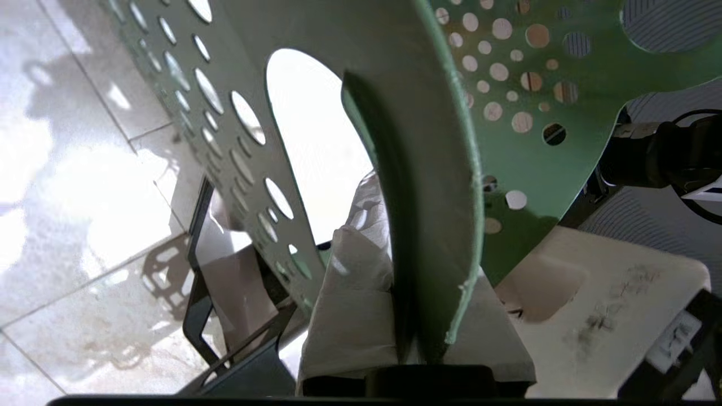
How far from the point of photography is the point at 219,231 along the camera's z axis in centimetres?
54.5
